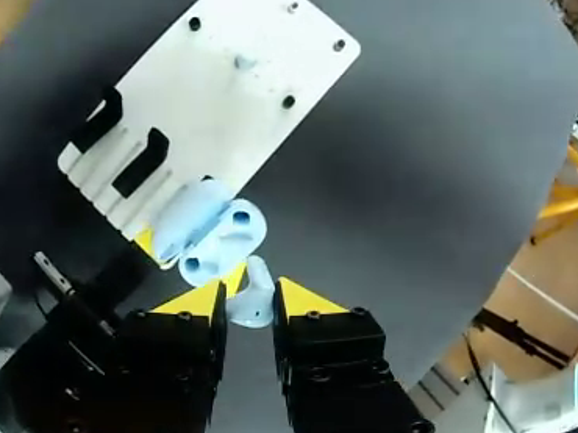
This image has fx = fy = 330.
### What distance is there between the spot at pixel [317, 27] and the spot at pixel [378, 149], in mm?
138 mm

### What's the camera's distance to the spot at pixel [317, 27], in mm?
290 mm

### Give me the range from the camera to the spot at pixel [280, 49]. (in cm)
28.8 cm

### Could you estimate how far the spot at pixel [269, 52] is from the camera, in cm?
28.7 cm

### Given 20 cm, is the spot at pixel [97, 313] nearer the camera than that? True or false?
true

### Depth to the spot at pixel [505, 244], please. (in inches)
14.4 in

